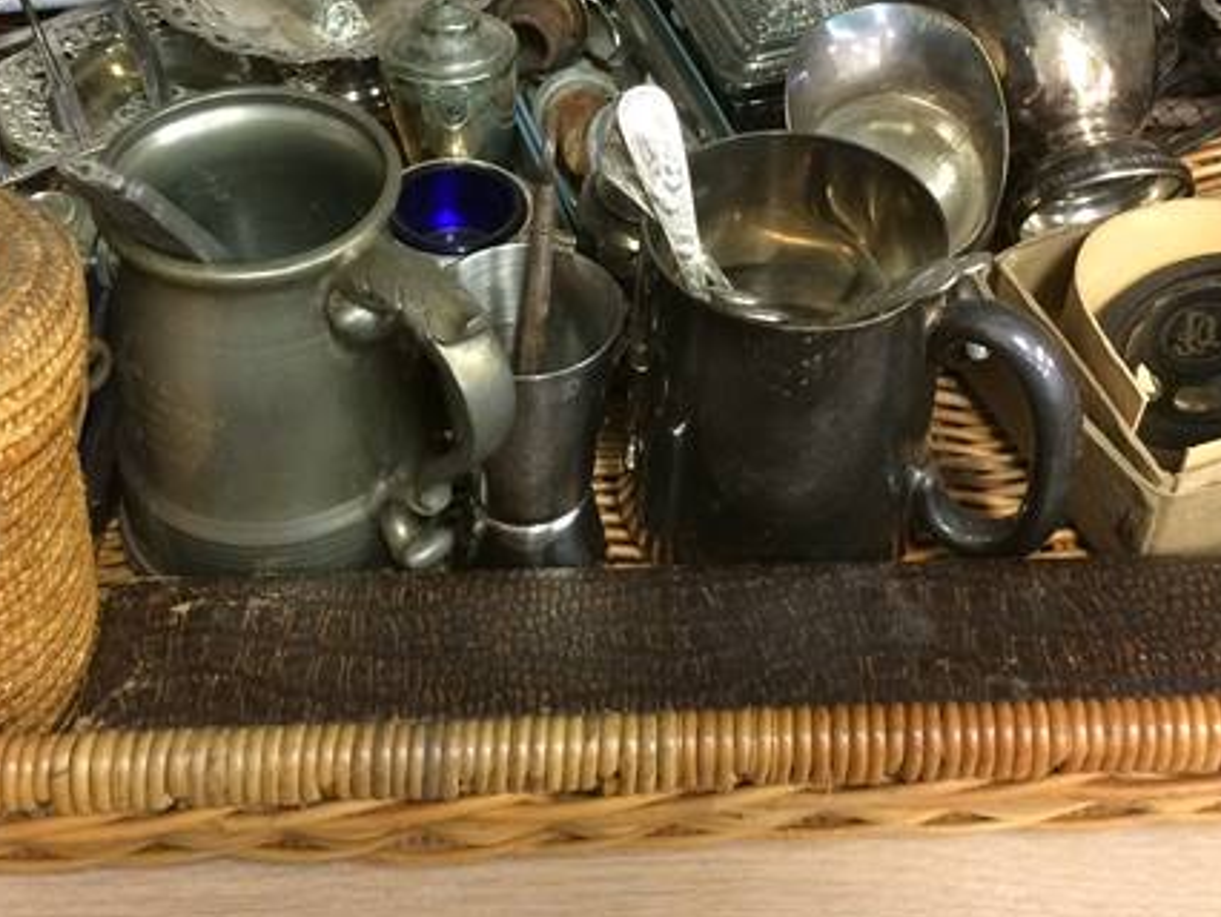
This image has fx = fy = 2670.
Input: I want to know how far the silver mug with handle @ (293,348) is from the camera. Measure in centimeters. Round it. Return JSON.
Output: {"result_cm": 64}
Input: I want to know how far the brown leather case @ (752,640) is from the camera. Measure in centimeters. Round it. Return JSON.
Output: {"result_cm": 65}
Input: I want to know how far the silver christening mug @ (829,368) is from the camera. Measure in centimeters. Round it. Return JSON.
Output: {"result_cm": 65}
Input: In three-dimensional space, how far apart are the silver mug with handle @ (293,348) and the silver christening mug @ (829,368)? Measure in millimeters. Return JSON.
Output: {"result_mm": 129}
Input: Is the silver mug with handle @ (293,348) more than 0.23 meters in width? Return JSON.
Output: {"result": false}
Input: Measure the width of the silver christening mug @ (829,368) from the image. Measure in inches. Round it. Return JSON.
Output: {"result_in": 5}
